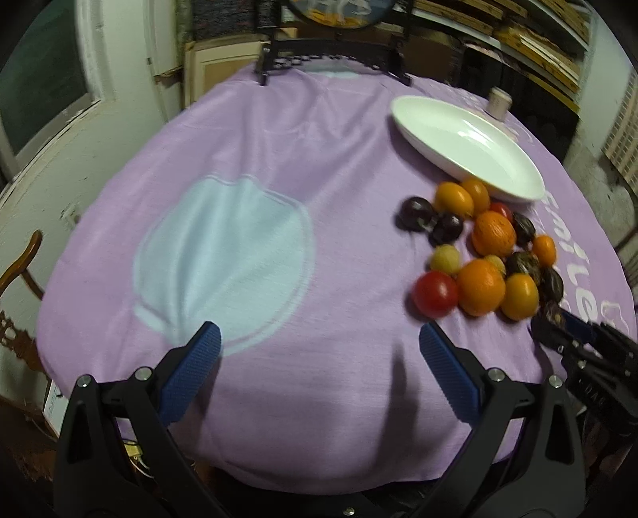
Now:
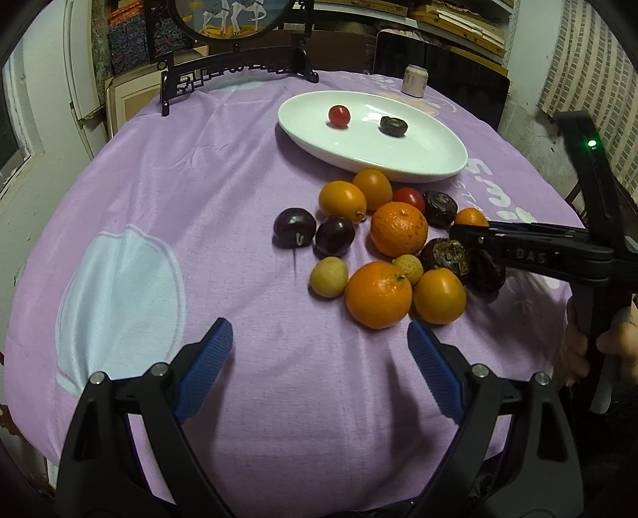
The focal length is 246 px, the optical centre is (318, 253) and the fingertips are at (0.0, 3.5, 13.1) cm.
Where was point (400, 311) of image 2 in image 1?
[496, 302]
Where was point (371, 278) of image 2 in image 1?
[482, 270]
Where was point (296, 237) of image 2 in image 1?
[419, 222]
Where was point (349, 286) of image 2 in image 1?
[461, 273]
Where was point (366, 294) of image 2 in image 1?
[476, 282]
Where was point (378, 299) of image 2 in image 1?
[485, 288]
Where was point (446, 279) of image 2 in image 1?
[528, 283]
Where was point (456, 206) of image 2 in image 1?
[534, 230]
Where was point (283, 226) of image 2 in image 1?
[410, 210]
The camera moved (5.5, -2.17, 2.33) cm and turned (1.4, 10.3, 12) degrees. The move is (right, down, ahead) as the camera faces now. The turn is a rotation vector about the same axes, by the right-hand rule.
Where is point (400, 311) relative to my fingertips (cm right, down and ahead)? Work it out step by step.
In image 1: (496, 302)
Lens distortion: too large to triangulate
Depth ~ 12.9 cm
Right of the camera ~ 4.6 cm
Down from the camera ~ 3.2 cm
Offset = (right, down, depth) - fingertips = (4.6, 3.2, 12.9) - (0.0, 3.5, 13.1) = (4.6, -0.3, -0.2) cm
Between the fingers? maybe
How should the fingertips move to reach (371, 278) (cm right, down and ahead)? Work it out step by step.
In image 1: (482, 270)
Lens distortion: too large to triangulate
Depth ~ 13.3 cm
Right of the camera = (x - centre x) * depth / focal length = (371 - 318) * 13.3 / 246 = 2.9 cm
Down from the camera = (y - centre y) * depth / focal length = (278 - 253) * 13.3 / 246 = 1.4 cm
Offset = (right, down, depth) - fingertips = (2.9, 1.4, 13.3) - (0.0, 3.5, 13.1) = (2.9, -2.1, 0.2) cm
Between the fingers? no
